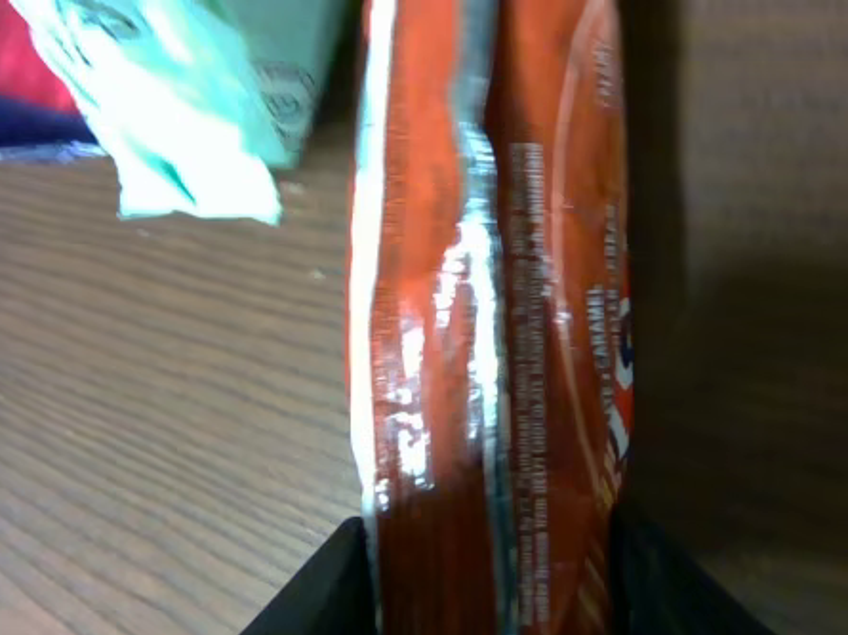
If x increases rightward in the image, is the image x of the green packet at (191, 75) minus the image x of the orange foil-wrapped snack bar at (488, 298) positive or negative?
Negative.
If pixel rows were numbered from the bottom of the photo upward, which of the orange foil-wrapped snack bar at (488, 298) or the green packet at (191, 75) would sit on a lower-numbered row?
The orange foil-wrapped snack bar.
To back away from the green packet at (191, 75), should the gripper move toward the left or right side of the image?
Right.
